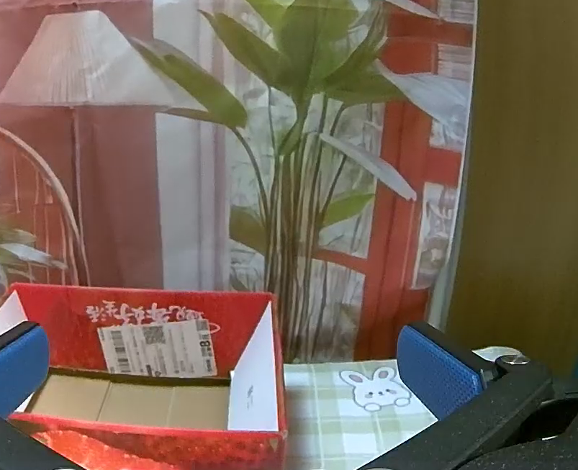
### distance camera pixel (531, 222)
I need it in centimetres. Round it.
69

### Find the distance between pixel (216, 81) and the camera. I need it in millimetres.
636

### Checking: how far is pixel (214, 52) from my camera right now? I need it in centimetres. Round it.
62

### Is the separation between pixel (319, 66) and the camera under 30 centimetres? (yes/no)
No

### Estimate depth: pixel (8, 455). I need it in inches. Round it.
2

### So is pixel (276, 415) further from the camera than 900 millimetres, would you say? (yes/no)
No

